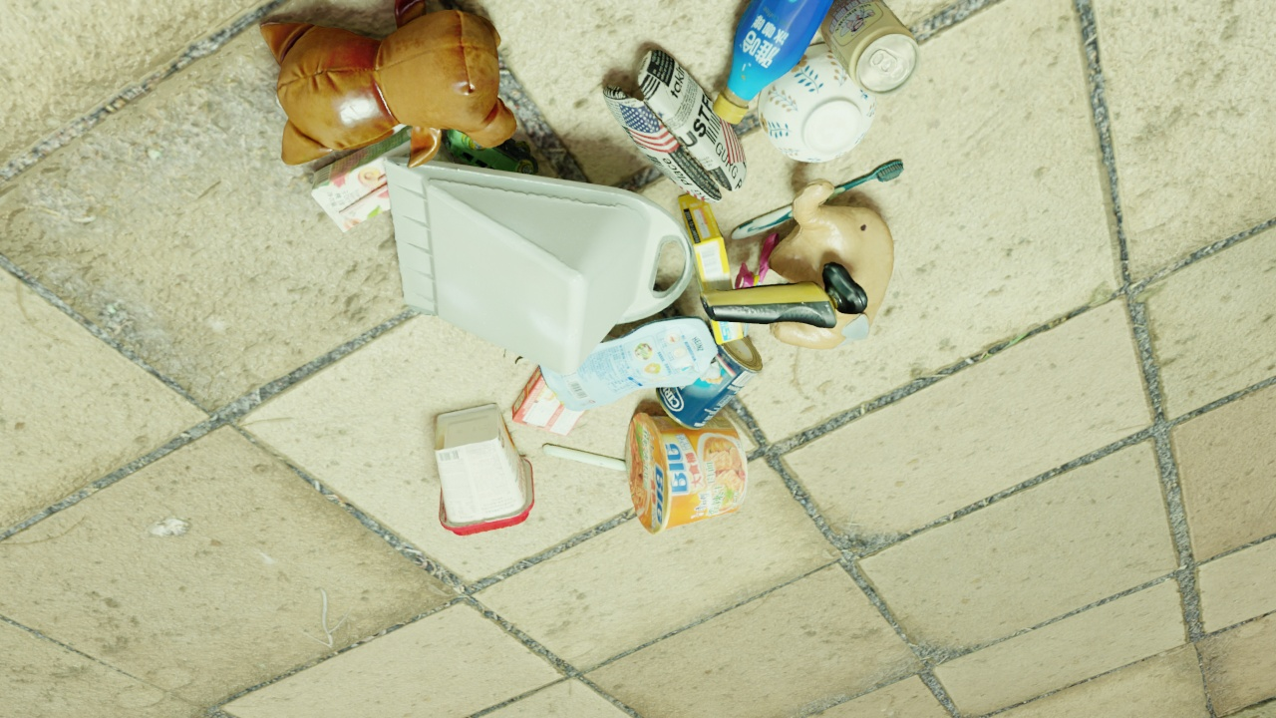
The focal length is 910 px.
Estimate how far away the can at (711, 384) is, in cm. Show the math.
Opposite edges: (668, 415), (758, 352)
Actual size ≈ 12.9 cm
Size in pixels = √((758 - 668)² + (415 - 352)²) = 110 px
Depth = focal length · actual size / size in pixels = 910 · 12.9 / 110 = 106.7 cm
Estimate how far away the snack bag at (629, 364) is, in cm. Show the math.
Opposite edges: (547, 384), (716, 343)
Actual size ≈ 19.1 cm
Size in pixels = √((716 - 547)² + (384 - 343)²) = 174 px
Depth = focal length · actual size / size in pixels = 910 · 19.1 / 174 = 99.9 cm
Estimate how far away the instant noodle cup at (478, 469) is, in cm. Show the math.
Opposite edges: (484, 405), (484, 532)
Actual size ≈ 15.2 cm
Size in pixels = 532 - 405 = 127 px
Depth = focal length · actual size / size in pixels = 910 · 15.2 / 127 = 108.9 cm
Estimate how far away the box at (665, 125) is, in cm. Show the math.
Opposite edges: (640, 68), (738, 188)
Actual size ≈ 14.7 cm
Size in pixels = √((738 - 640)² + (188 - 68)²) = 155 px
Depth = focal length · actual size / size in pixels = 910 · 14.7 / 155 = 86.3 cm
